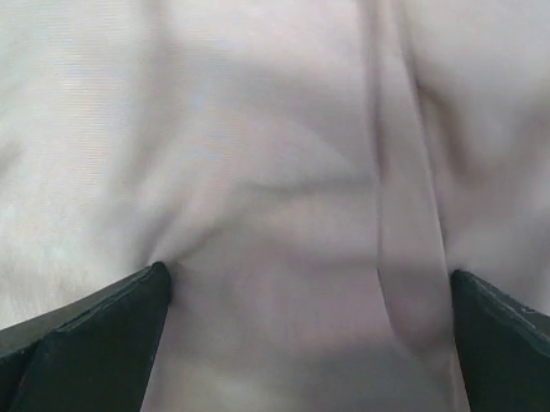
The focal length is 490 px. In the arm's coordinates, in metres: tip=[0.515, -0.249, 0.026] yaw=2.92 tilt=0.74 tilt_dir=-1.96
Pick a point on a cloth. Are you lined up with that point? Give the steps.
Cloth: pixel (320, 114)
Where the gripper would land if lowered straight down: (308, 279)
Gap right in the image ≈ 0.003 m
Gap up in the image ≈ 0.049 m
Image right, in the arm's axes = (cos(yaw), sin(yaw)) = (cos(2.92), sin(2.92)) = (-0.976, 0.220)
Image up, in the arm's axes = (-sin(yaw), cos(yaw)) = (-0.220, -0.976)
Move = gap right × image right + gap up × image up = 0.003 × (-0.976, 0.220) + 0.049 × (-0.220, -0.976) = (-0.014, -0.047) m
Goal = tip + move = (0.515, -0.249) + (-0.014, -0.047) = (0.501, -0.296) m
Distance to move = √((-0.014)² + (-0.047)²) = 0.049 m
Lined up (within 0.02 m)? 0.049 ≥ 0.02, so no
